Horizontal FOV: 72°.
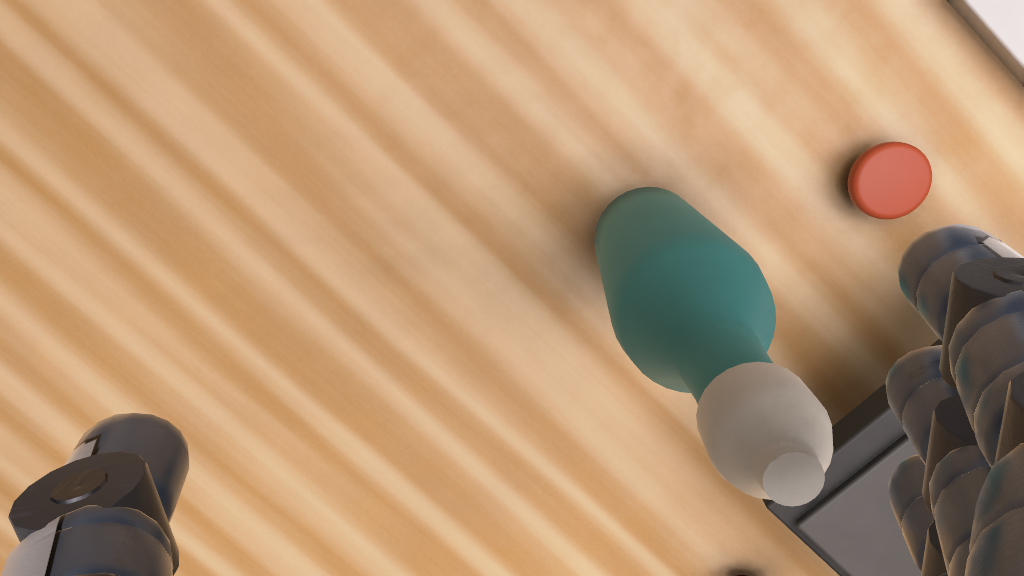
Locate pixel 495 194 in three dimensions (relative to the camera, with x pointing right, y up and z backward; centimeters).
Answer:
(-1.0, 5.9, -43.9)

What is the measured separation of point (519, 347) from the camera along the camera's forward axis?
1.523ft

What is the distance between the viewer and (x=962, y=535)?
0.294ft

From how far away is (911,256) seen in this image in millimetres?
117

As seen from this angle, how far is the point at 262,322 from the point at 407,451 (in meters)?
0.133

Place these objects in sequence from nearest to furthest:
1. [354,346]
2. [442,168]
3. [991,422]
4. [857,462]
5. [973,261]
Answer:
[991,422]
[973,261]
[857,462]
[442,168]
[354,346]

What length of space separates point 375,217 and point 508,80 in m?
0.120

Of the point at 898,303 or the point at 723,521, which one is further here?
the point at 723,521

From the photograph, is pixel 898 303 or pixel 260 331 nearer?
pixel 898 303

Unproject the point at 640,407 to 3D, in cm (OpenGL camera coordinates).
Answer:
(8.6, -8.0, -46.9)

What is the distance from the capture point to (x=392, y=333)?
46.8 centimetres

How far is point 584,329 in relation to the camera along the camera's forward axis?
45.8 centimetres

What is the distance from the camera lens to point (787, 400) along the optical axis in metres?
0.172

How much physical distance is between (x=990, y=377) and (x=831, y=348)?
39.9 centimetres

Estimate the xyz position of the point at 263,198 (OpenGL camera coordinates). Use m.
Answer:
(-0.159, 0.057, -0.450)

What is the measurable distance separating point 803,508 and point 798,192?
0.608 ft

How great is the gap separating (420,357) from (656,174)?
194 mm

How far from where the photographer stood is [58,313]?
48.0 cm

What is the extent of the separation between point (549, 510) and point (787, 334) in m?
0.202

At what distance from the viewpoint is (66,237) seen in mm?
466

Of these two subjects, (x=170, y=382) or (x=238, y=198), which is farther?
(x=170, y=382)

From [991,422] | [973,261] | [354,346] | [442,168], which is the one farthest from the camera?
[354,346]

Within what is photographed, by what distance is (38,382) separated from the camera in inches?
19.51
